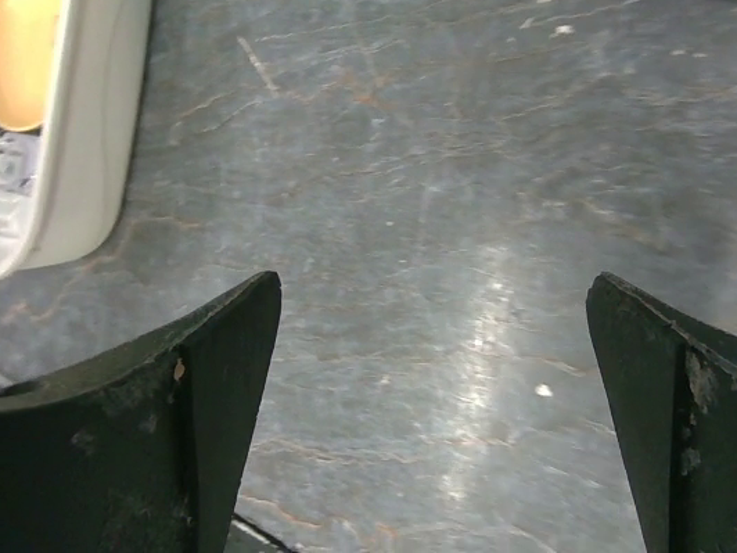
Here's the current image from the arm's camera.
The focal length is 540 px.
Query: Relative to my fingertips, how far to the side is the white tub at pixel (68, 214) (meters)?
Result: 0.271 to the left
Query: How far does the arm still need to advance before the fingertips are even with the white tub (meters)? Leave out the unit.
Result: 0.180
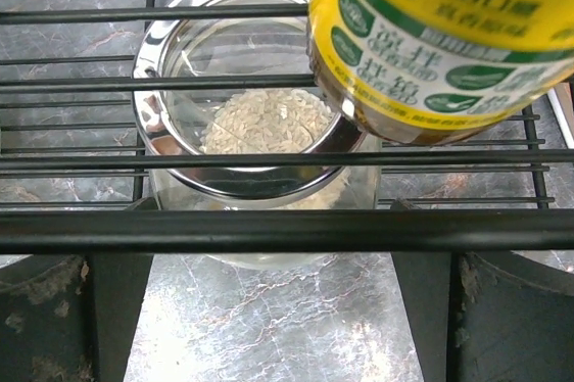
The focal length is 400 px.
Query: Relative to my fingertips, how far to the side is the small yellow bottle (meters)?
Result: 0.022 to the right
